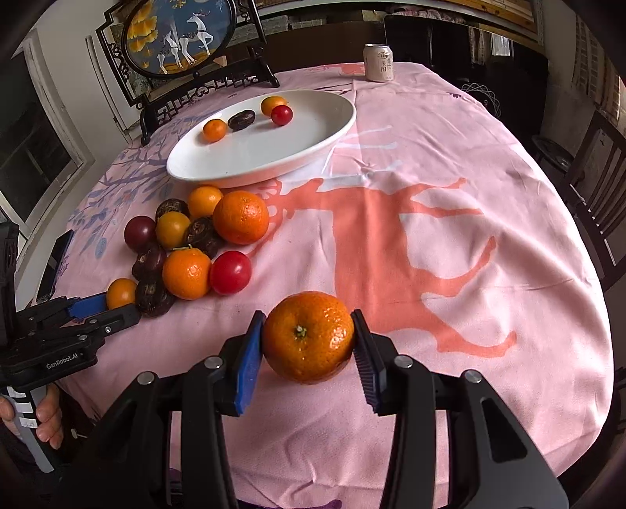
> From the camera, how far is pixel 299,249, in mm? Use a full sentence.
The estimated depth of pixel 299,249 from the camera is 185 millimeters.
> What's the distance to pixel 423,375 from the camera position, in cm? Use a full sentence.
In this image, the depth of pixel 423,375 is roughly 6.6 centimeters.
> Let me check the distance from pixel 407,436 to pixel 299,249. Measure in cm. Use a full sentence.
Taking depth into account, pixel 407,436 and pixel 299,249 are 15.4 centimeters apart.
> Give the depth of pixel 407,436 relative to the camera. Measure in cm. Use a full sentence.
The range from the camera to pixel 407,436 is 4.3 centimeters.
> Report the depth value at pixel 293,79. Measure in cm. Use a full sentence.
The distance from the camera to pixel 293,79 is 50.8 centimeters.
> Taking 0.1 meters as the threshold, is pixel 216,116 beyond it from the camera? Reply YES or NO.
YES
